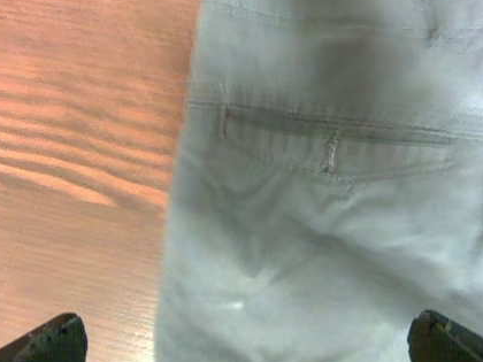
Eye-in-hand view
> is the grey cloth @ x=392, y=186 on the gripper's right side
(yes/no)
Yes
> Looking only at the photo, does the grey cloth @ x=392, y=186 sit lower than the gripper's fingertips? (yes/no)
No.
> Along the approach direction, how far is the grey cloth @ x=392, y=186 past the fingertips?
Something like 12.8 centimetres.
